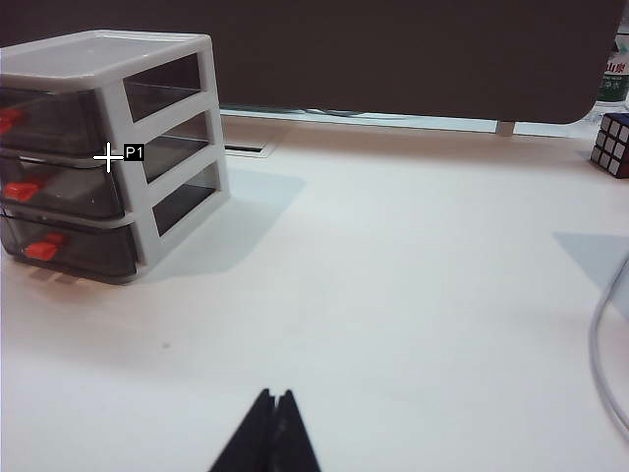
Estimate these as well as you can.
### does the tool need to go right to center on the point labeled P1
No.

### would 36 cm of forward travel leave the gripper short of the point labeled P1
No.

